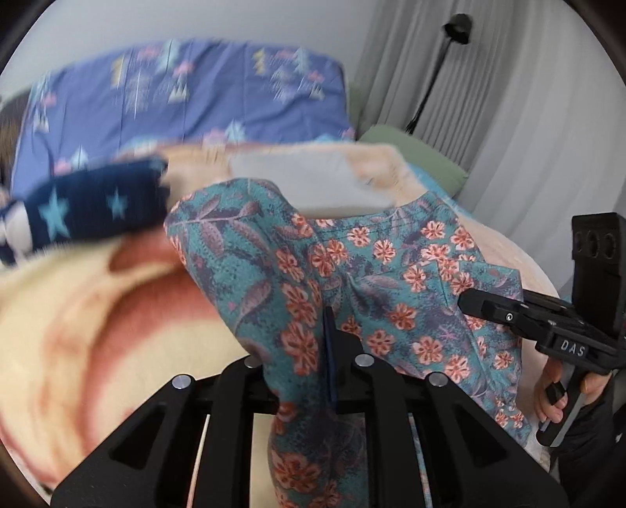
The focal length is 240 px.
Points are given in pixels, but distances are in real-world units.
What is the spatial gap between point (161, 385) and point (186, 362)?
0.03m

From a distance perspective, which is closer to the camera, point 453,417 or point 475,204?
point 453,417

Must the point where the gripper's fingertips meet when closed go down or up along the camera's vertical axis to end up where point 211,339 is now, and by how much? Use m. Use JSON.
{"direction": "down", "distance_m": 0.033}

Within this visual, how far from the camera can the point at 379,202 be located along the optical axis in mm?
351

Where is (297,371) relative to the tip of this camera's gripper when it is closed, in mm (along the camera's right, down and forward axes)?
(-4, 4, -56)

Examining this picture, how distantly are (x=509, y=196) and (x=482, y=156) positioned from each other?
0.774ft

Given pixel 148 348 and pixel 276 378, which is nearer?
pixel 276 378

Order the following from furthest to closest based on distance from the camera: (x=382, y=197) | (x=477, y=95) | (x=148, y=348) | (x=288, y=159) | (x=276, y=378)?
(x=477, y=95)
(x=288, y=159)
(x=382, y=197)
(x=148, y=348)
(x=276, y=378)

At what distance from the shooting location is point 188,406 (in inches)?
2.18

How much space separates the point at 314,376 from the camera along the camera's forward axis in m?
0.08

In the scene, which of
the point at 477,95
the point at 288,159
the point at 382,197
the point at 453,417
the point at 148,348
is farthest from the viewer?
the point at 477,95

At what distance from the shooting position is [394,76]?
3.345 ft

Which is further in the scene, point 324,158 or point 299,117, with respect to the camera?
point 299,117

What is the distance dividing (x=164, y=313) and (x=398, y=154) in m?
0.78

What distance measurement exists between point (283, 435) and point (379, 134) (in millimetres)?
1197

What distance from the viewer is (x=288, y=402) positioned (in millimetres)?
67

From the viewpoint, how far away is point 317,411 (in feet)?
0.25

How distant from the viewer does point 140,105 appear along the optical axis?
0.60 metres

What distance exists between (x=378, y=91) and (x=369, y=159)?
825 mm

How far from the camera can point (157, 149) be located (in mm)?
455

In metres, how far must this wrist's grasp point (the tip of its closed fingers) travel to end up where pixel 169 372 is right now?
0.12

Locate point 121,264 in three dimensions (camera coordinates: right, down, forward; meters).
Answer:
(-0.198, 0.008, 0.195)

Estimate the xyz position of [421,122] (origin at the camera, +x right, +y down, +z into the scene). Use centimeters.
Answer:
(63.4, -76.7, 111.6)

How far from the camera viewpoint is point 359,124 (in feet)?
3.93

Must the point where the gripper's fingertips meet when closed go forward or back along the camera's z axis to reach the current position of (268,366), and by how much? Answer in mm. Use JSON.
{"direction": "back", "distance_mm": 58}

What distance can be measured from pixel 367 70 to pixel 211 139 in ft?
3.08

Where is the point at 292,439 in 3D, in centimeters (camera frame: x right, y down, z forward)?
(-0.7, 6.9, 7.1)
